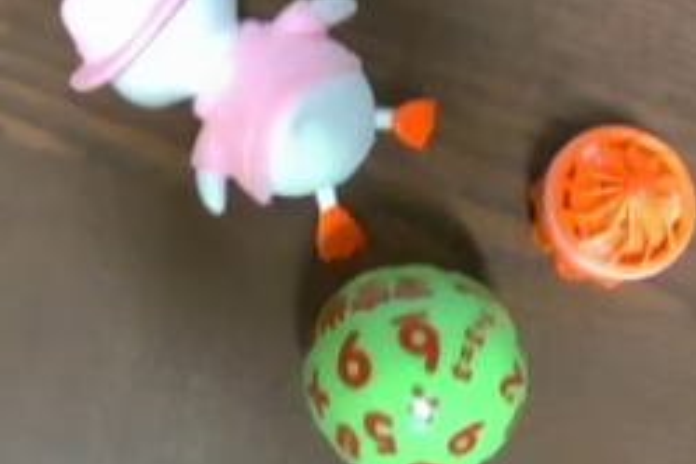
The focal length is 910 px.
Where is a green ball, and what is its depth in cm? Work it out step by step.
Location: (417, 361)
Edges: (314, 341), (518, 409)
Span in the image = √((518 − 314)² + (409 − 341)²) = 215 px
True span ≈ 6.1 cm
Depth = focal length × true span ÷ span in the image = 910 × 6.1 ÷ 215 = 25.8 cm
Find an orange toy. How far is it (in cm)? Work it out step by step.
Location: (616, 211)
Edges: (557, 265), (672, 151)
Span in the image = √((672 − 557)² + (265 − 151)²) = 162 px
True span ≈ 5.6 cm
Depth = focal length × true span ÷ span in the image = 910 × 5.6 ÷ 162 = 31.5 cm
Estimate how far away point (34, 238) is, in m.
0.309
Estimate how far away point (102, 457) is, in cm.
30.0
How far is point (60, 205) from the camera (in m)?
0.312
